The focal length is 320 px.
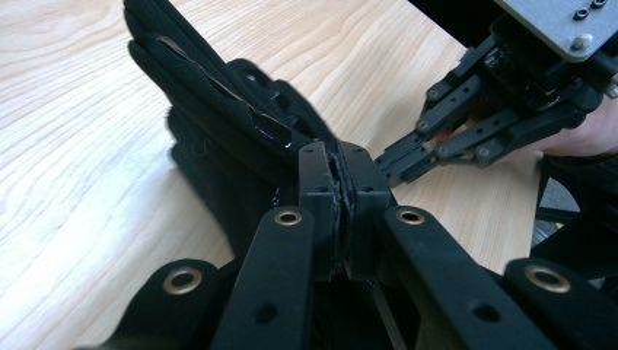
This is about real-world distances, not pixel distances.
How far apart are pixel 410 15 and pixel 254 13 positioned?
8.18 inches

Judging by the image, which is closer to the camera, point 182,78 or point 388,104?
point 182,78

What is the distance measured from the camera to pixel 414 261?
6.1cm

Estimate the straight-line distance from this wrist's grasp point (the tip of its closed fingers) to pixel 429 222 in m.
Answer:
0.043

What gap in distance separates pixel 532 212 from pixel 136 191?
0.313 m

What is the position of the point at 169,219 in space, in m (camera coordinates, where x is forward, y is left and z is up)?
(0.163, 0.071, -0.023)

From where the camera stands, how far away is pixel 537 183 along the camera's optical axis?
1.001 feet

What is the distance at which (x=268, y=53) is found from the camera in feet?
0.829

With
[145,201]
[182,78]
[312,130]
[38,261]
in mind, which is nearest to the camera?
[182,78]

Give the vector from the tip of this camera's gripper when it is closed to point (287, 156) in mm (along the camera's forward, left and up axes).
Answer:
(16, 19, 14)

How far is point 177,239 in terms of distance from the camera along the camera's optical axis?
16.0 centimetres

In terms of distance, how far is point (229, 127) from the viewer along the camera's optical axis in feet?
0.407

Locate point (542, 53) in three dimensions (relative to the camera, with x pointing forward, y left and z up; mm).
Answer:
(161, -121, 62)

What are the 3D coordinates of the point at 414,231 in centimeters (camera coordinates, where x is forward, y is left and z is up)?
(7.0, -2.4, -1.3)

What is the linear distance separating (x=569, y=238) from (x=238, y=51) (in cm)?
43.9

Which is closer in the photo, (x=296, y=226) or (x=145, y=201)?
(x=296, y=226)

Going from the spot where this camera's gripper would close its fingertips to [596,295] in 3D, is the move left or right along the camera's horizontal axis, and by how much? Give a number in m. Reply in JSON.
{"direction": "right", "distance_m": 0.040}

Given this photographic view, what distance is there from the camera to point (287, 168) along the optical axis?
0.132 meters

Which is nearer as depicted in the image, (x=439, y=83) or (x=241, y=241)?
(x=241, y=241)

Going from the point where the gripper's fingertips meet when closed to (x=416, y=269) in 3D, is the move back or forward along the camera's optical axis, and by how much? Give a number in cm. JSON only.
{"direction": "back", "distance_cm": 5.3}

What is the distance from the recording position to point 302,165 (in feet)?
0.324

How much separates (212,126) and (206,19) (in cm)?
16.3

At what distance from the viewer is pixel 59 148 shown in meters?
0.159

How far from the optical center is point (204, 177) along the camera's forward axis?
161 millimetres

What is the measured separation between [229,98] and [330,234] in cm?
6.7

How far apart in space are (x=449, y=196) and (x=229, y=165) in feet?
0.599

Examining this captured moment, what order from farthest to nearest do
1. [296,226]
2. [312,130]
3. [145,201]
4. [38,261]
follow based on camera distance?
[312,130], [145,201], [38,261], [296,226]
